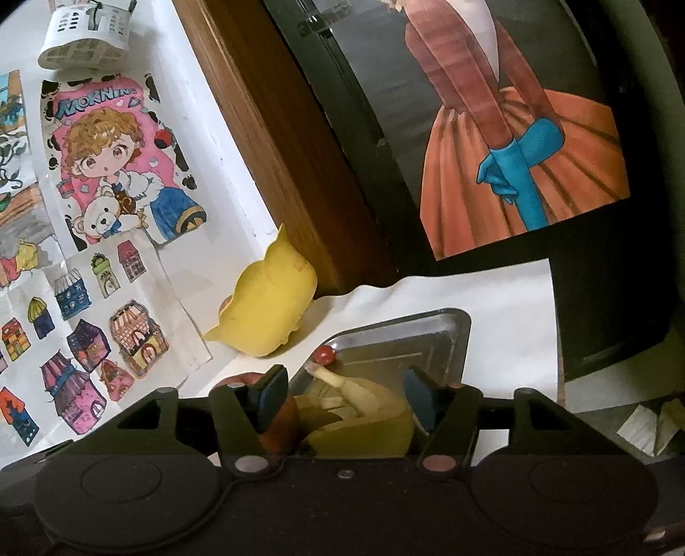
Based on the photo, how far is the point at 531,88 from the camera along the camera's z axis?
0.526 metres

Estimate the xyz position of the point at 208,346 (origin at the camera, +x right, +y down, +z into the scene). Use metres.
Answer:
(-0.239, 0.088, 0.515)

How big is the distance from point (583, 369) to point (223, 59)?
1.275 metres

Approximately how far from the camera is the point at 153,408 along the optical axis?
7.5 cm

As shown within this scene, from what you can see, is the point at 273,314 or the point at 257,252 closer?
the point at 273,314

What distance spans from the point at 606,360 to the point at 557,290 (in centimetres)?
37.0

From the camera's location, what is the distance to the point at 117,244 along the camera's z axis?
0.398 metres

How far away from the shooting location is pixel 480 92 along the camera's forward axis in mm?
565

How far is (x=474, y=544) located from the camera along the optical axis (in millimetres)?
34

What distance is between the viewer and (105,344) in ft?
1.203

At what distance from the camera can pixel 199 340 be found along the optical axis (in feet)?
1.646

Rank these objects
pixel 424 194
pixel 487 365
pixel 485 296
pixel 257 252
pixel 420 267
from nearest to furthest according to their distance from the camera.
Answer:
pixel 487 365
pixel 485 296
pixel 257 252
pixel 424 194
pixel 420 267

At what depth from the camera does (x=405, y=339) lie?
1.164ft

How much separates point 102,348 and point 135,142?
0.354 meters

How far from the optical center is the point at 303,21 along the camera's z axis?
55.6cm

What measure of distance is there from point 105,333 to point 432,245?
2.310 ft

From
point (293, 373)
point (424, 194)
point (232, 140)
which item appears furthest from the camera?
point (424, 194)

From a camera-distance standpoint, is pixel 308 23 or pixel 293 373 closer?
pixel 293 373

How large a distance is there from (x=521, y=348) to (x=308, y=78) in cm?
71.5

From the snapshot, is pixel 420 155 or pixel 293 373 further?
pixel 420 155

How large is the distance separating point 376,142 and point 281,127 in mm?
232

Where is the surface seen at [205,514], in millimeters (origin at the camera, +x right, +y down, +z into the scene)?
(-23, 36, 39)

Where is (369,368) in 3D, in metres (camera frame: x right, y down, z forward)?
(0.025, 0.079, 0.341)
